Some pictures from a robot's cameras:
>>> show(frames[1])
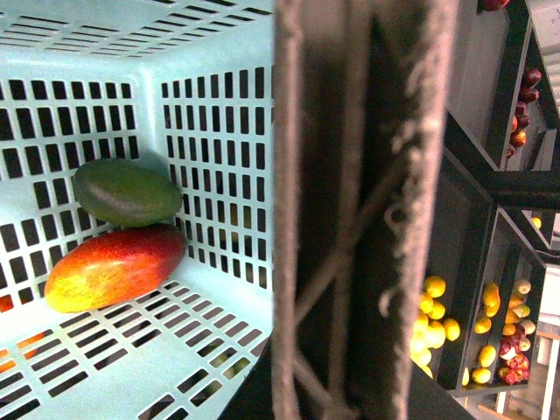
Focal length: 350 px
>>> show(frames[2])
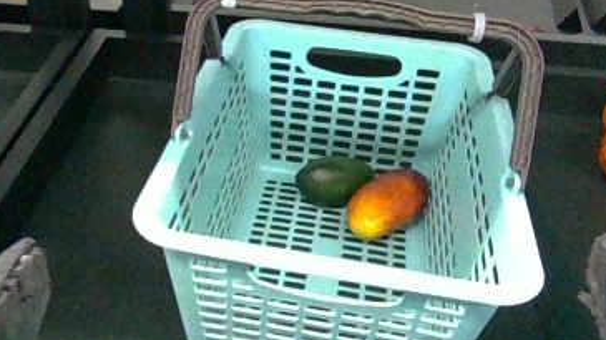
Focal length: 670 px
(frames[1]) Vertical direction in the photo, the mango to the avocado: up.
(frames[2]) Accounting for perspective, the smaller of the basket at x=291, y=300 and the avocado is the avocado.
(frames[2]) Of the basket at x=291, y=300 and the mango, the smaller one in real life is the mango.
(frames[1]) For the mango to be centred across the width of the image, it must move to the right.
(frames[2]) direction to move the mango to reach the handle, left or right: left
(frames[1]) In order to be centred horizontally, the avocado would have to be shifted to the right.
